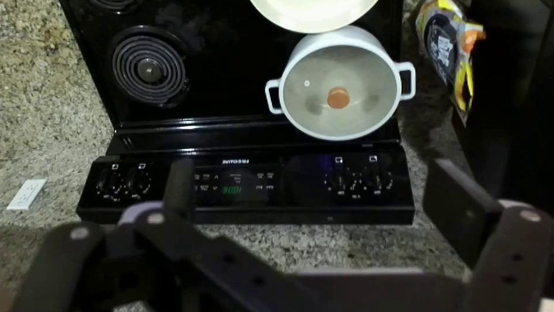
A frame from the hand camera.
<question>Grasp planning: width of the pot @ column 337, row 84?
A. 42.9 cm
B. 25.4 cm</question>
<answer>B.</answer>
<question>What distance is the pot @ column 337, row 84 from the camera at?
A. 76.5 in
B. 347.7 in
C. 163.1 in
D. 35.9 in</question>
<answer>D.</answer>
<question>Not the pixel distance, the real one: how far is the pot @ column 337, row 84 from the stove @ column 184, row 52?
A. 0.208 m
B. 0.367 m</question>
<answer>B.</answer>
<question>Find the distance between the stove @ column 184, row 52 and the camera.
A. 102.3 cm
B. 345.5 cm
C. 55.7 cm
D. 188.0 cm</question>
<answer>A.</answer>
